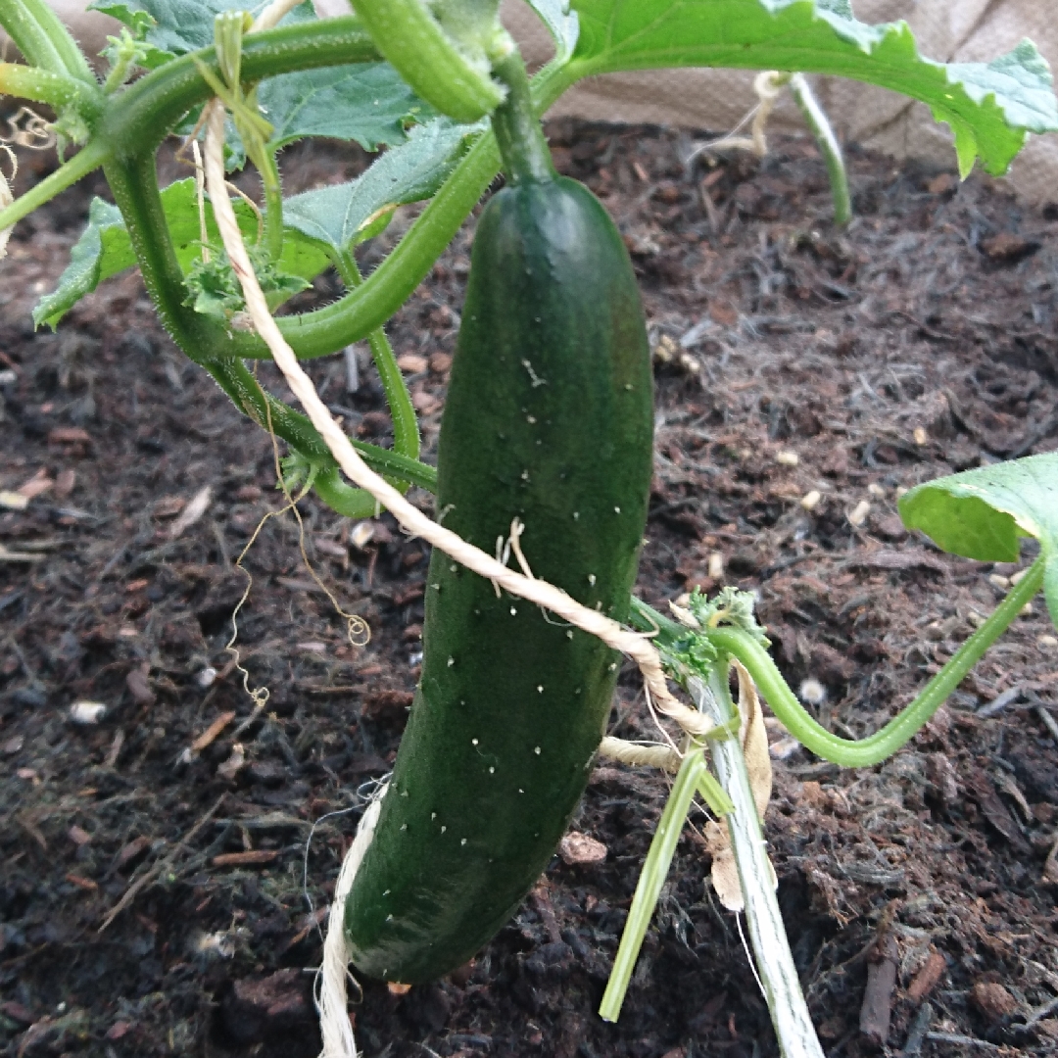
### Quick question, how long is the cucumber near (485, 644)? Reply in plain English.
The longest side of the cucumber near (485, 644) is approximately 177 millimeters.

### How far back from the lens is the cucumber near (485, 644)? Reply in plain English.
From the viewpoint of this photo, the cucumber near (485, 644) is 368 millimeters away.

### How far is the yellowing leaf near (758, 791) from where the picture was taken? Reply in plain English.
The camera sees the yellowing leaf near (758, 791) at a depth of 415 millimeters.

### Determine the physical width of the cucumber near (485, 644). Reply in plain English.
The cucumber near (485, 644) is roughly 43 millimeters across.

